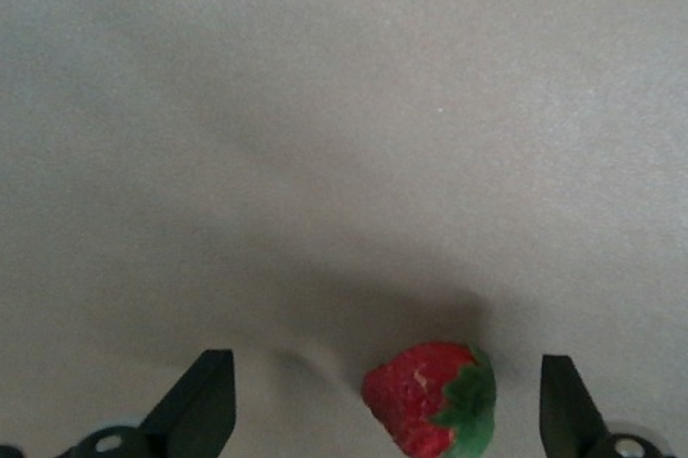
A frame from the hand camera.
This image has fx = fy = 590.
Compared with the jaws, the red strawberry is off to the right.
